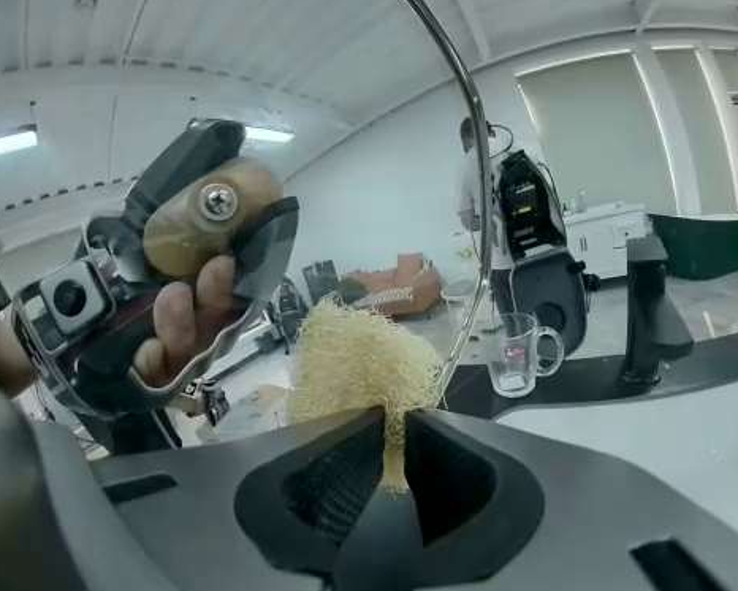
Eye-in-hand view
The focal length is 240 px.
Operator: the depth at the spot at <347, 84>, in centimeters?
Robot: The camera is 217.1 cm from the spot at <347, 84>.
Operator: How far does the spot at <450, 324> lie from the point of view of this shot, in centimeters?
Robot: 239.0 cm.
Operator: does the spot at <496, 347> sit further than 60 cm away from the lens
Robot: no
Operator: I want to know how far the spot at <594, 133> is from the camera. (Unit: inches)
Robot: Estimated at 62.1 in.
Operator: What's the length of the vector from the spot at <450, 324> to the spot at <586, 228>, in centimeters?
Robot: Somewhere around 162.8 cm.
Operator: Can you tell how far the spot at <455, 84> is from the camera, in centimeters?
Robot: That's 215.0 cm.
